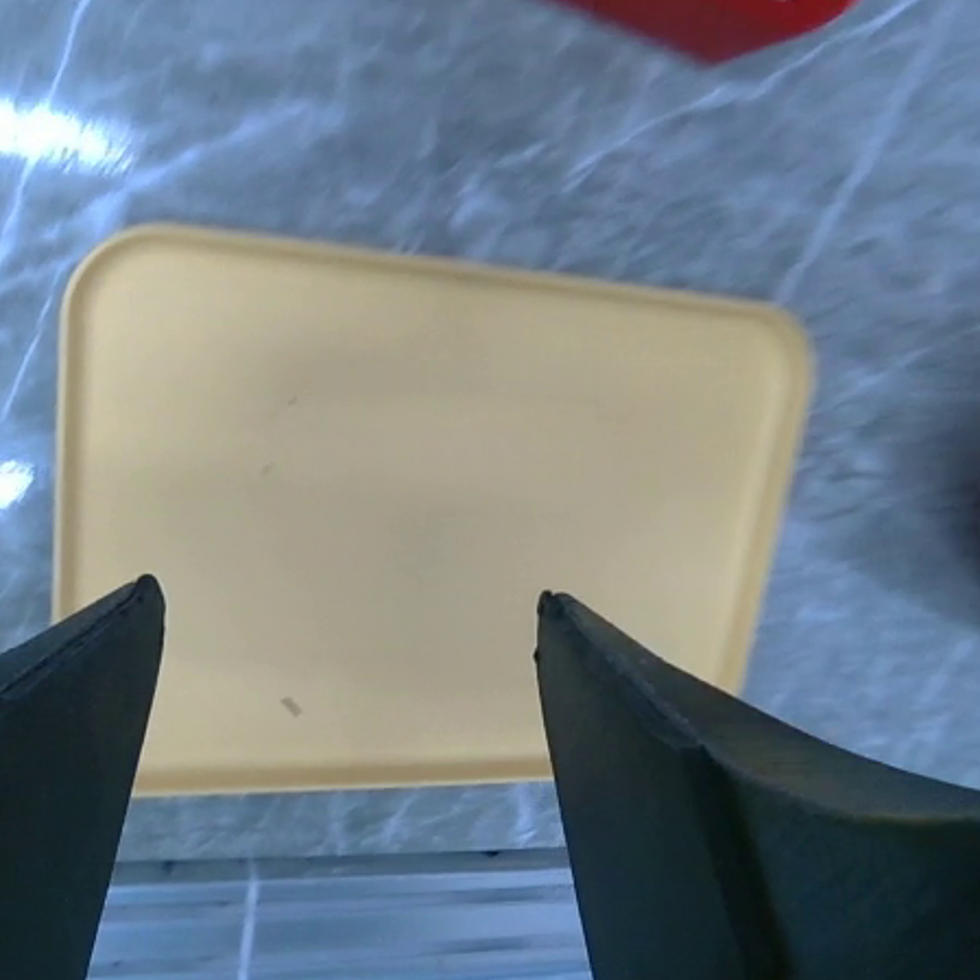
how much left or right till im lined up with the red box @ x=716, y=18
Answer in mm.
118 mm right.
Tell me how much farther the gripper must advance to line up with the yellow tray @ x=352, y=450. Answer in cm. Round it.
Around 15 cm.
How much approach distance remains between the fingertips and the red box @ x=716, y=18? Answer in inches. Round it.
Around 9 in.
